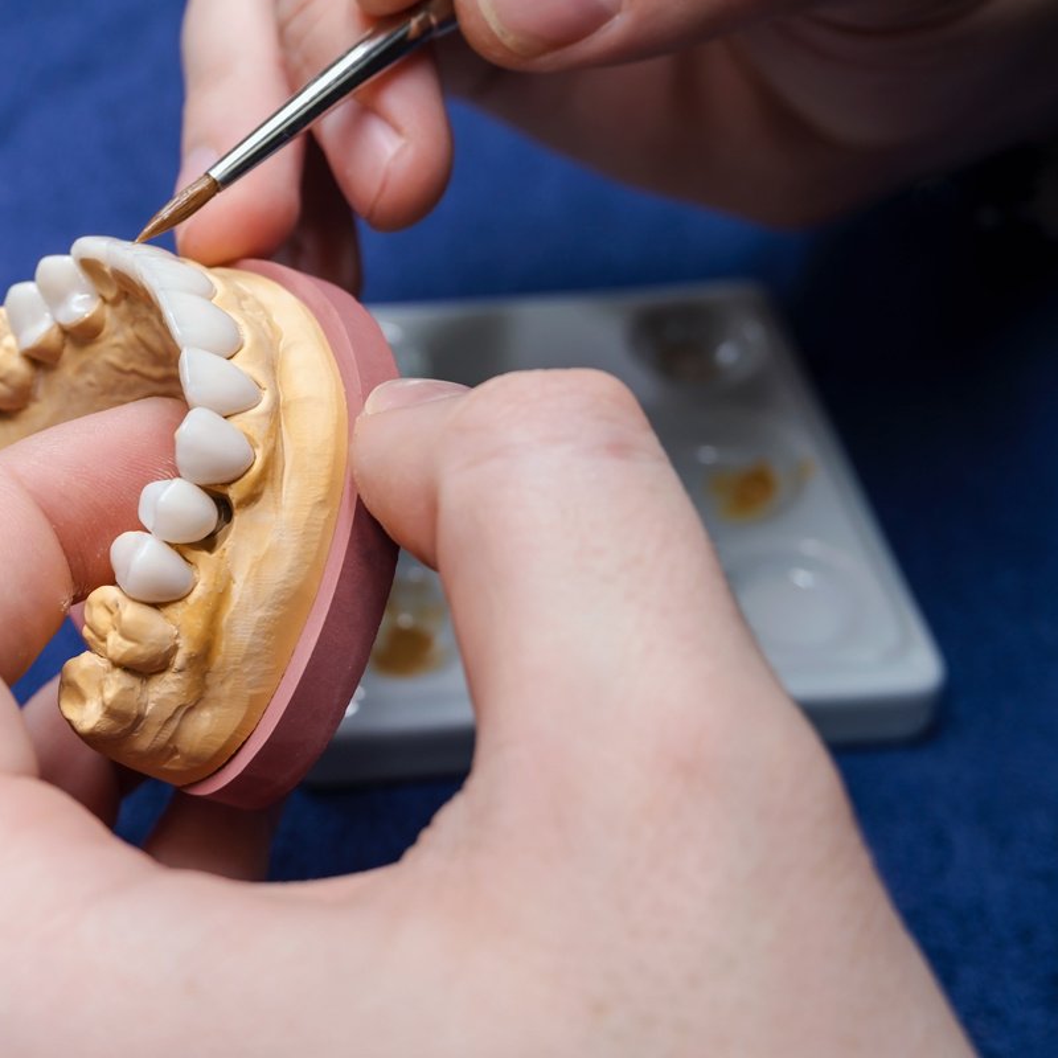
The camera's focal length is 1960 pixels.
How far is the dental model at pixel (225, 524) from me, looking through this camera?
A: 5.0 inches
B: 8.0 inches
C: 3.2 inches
B
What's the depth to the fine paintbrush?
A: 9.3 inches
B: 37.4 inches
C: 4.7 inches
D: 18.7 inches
A
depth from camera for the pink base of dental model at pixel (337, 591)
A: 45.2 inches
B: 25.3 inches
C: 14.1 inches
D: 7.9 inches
D
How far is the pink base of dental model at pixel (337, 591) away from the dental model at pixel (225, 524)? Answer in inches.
0.5 inches.
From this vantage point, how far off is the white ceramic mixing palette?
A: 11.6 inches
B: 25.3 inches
A
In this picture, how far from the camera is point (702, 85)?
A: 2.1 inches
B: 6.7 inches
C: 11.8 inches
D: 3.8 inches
C
